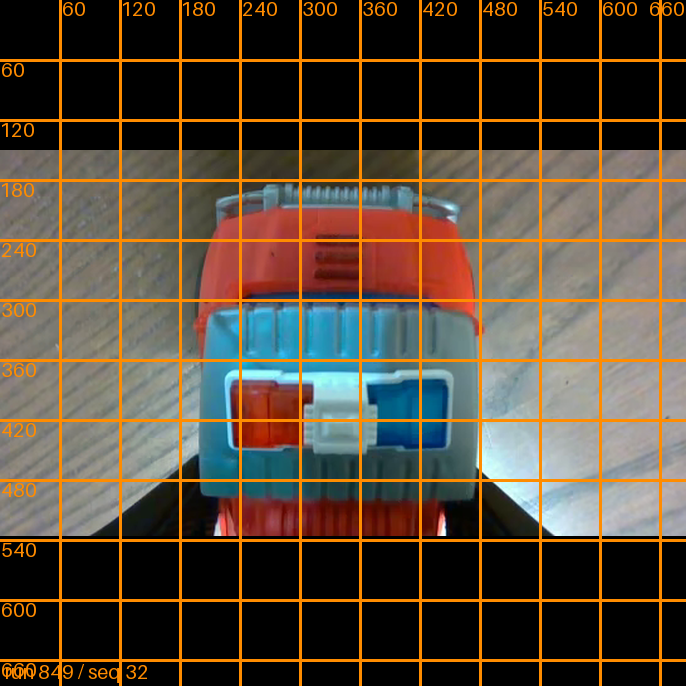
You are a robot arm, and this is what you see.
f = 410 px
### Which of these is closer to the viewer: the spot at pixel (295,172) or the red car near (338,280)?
the red car near (338,280)

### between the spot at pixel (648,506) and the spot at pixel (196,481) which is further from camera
the spot at pixel (648,506)

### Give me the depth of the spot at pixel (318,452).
6.8cm

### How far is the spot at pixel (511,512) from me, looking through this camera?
7.0cm

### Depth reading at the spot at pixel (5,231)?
11.3cm

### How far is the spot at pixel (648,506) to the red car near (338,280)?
13.9cm

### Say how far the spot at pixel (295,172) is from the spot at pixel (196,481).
8.2cm

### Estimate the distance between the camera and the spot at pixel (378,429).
6.9cm

